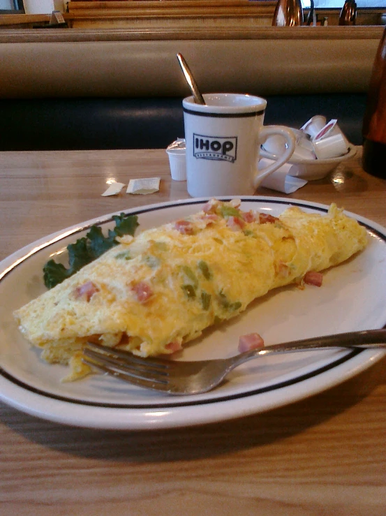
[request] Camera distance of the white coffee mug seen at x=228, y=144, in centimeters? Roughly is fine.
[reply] 48 centimeters
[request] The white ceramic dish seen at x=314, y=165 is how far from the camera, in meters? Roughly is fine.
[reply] 0.55 meters
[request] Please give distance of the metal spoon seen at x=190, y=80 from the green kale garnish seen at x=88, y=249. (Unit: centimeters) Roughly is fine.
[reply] 19 centimeters
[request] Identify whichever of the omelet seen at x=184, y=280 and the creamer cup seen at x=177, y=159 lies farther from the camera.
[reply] The creamer cup
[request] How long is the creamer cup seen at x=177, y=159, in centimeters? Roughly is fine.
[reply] 4 centimeters
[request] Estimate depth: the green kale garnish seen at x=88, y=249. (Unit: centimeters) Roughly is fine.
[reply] 41 centimeters
